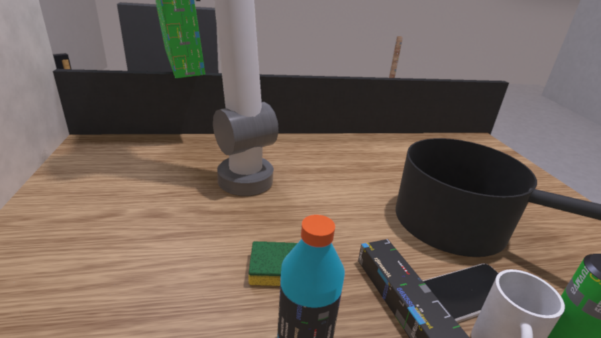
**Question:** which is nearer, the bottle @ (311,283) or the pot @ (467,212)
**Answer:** bottle

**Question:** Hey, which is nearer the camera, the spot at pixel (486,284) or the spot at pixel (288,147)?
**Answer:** spot at pixel (486,284)

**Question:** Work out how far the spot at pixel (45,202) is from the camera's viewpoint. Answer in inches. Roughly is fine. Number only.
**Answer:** 24

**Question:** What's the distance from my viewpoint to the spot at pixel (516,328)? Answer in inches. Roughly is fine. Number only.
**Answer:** 15

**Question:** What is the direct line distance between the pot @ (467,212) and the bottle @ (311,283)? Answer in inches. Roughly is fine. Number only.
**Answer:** 12

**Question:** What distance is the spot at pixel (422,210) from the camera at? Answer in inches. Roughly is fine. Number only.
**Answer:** 22

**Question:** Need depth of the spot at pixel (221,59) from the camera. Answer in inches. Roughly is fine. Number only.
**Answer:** 23

